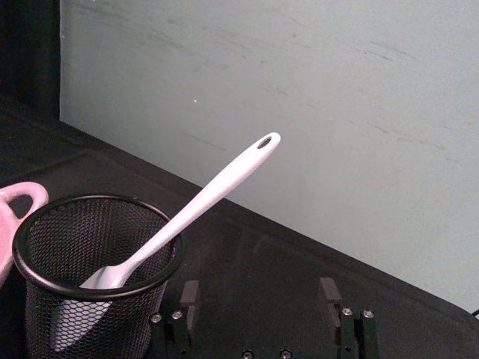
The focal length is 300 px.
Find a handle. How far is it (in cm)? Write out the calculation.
Location: (253, 156)
Opposite edges: (129, 265), (278, 135)
Size in the image = √((278 - 129)² + (265 - 135)²) = 198 px
Actual size ≈ 12.6 cm
Distance from the camera = focal length × actual size / size in the image = 300 × 12.6 / 198 = 19.1 cm
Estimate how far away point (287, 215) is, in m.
0.777
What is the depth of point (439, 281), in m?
0.722
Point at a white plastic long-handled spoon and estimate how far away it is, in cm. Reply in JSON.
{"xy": [110, 277], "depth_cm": 18.6}
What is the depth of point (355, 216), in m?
0.722
